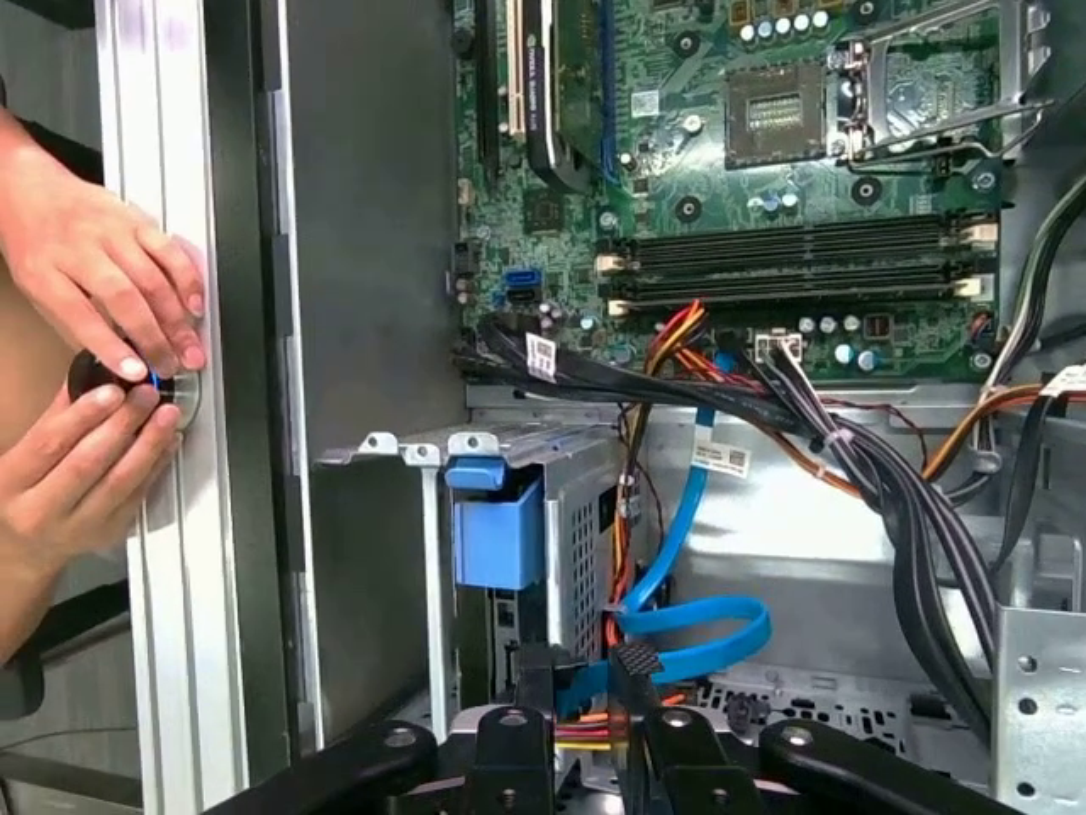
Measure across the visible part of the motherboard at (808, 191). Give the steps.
Real span ≈ 24.3 cm
Edges: (459, 191), (1002, 191)
Span in pixels = 1002 - 459 = 543 px
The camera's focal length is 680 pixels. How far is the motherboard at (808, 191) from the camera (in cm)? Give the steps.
Depth = focal length · real span / span in pixels = 680 · 24.3 / 543 = 30.4 cm
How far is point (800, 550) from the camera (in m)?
0.322
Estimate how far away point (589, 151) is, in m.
0.296
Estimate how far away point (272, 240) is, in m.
0.213
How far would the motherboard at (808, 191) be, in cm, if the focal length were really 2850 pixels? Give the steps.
Depth = focal length · real span / span in pixels = 2850 · 24.3 / 543 = 127.5 cm
